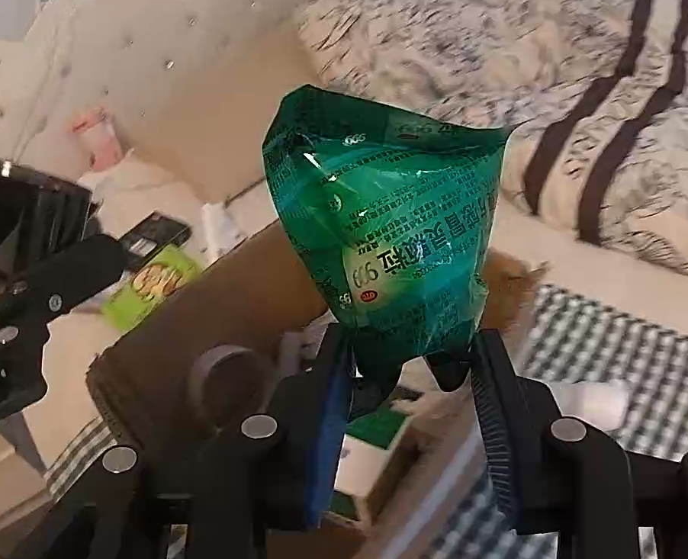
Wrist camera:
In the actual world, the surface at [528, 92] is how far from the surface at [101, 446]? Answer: 745 mm
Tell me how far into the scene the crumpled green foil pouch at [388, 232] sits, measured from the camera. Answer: 88 mm
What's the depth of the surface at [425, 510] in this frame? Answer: 240 mm
